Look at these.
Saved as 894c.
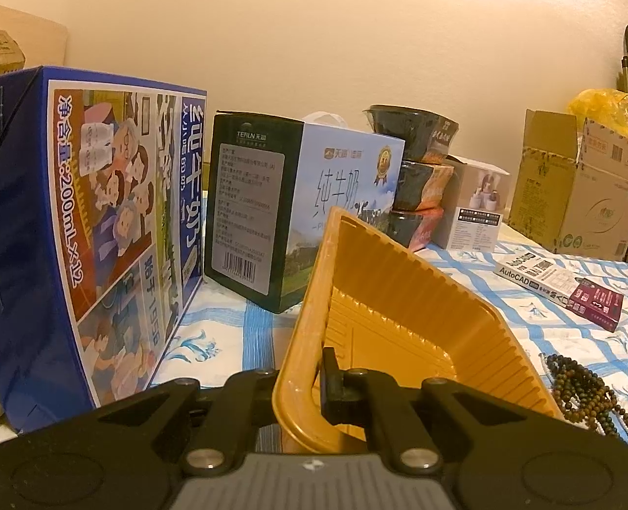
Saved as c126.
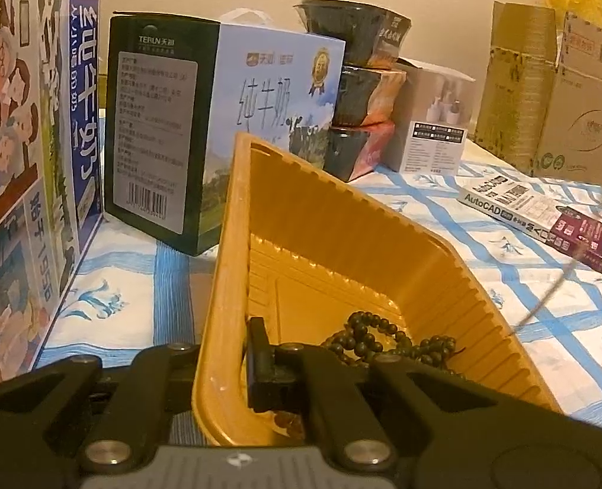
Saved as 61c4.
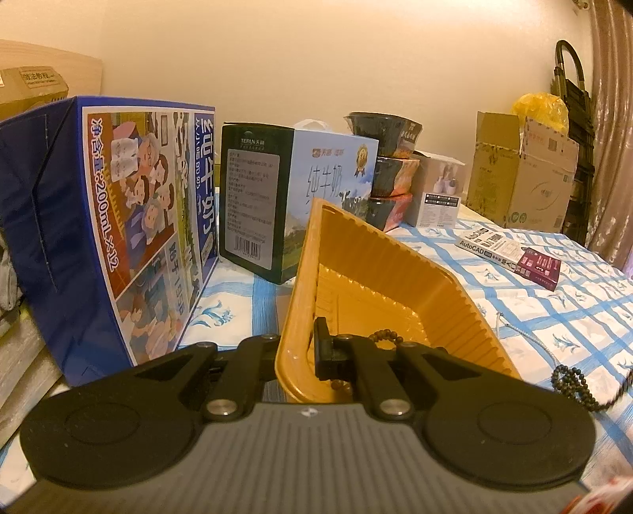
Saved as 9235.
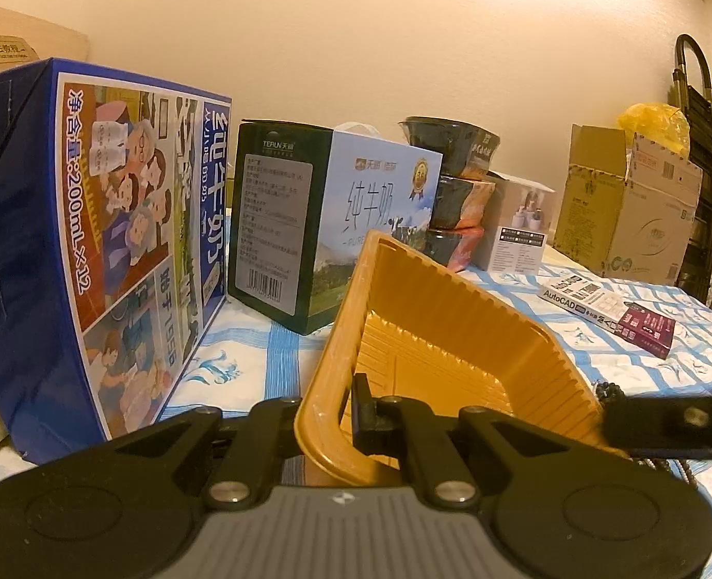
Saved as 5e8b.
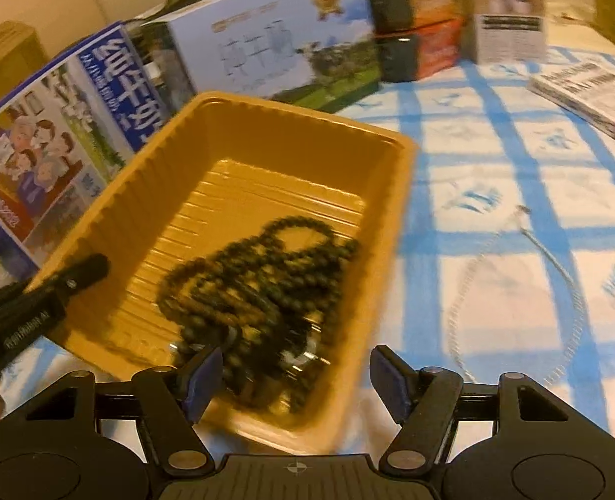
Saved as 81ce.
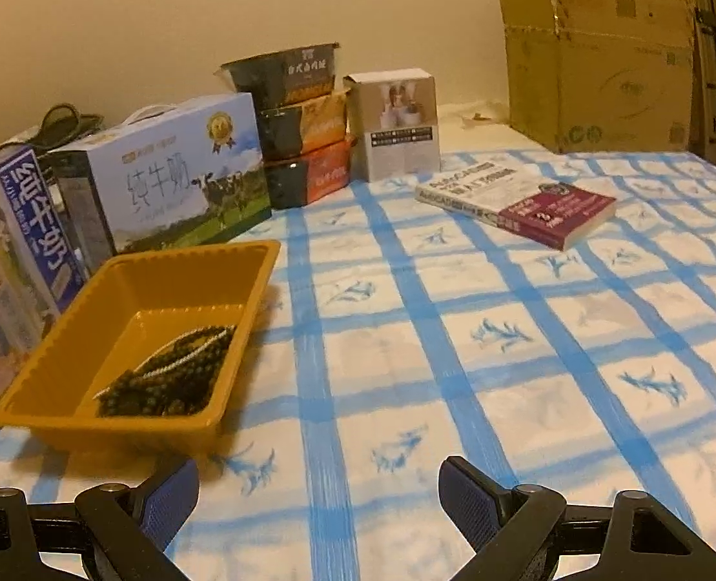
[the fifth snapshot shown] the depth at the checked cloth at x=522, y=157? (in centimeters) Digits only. 33.6
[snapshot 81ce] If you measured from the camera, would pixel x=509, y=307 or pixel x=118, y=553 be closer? pixel x=118, y=553
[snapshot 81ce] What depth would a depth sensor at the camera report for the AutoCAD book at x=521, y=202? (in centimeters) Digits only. 65.0
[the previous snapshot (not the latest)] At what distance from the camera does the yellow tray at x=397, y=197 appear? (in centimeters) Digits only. 26.3
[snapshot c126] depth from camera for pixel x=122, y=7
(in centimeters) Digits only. 98.2
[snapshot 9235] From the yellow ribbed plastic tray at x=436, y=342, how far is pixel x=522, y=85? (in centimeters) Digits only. 123.4
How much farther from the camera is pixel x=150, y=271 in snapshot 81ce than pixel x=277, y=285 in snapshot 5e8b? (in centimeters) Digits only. 25.1
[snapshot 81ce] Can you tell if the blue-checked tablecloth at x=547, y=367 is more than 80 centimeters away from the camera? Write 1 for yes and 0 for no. 0
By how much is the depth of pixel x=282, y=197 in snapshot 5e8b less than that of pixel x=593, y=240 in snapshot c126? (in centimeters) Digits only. 21.7
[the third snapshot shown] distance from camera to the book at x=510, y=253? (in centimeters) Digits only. 55.1
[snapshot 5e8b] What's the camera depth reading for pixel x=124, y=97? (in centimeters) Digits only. 38.0
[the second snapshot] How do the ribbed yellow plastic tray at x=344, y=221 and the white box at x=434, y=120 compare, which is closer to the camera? ribbed yellow plastic tray
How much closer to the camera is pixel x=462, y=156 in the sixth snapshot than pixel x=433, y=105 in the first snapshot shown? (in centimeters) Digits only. 24.9
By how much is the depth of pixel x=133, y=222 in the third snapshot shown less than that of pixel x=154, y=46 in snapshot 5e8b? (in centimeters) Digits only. 20.1
